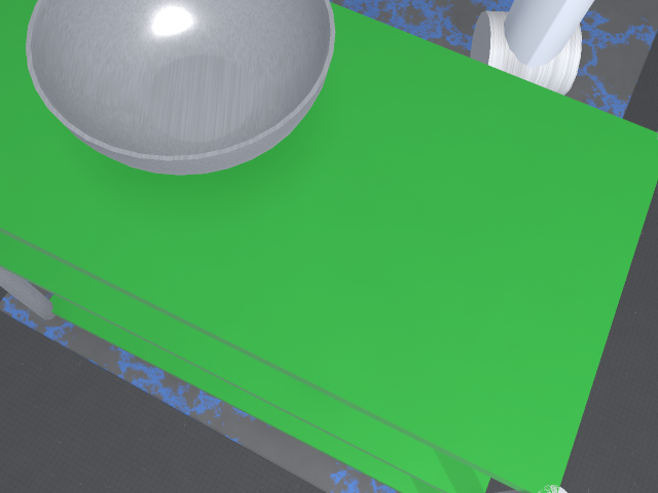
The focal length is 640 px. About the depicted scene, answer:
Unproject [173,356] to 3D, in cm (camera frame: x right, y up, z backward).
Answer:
(-18.1, -12.8, -73.9)

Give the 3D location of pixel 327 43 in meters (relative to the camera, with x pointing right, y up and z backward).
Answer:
(-0.001, 0.132, -0.413)

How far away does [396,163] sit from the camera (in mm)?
452

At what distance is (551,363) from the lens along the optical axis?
0.399m

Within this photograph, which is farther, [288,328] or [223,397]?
[223,397]

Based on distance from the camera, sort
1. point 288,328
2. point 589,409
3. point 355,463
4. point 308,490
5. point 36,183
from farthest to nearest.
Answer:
1. point 589,409
2. point 308,490
3. point 355,463
4. point 36,183
5. point 288,328

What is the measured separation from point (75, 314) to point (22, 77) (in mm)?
358

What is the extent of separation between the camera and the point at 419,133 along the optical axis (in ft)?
1.520

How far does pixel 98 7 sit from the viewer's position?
0.446 m

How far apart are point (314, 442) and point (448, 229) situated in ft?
1.213

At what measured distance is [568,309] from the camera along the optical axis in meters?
0.414

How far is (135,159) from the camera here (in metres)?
0.367

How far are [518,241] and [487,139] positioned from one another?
8.2 cm

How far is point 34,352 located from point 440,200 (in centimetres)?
148.9

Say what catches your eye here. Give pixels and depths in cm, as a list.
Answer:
- bowl (180, 75): 47.1 cm

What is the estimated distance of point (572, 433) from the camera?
1.255ft

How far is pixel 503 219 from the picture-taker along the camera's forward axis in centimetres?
43.8

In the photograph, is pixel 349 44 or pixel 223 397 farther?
pixel 223 397
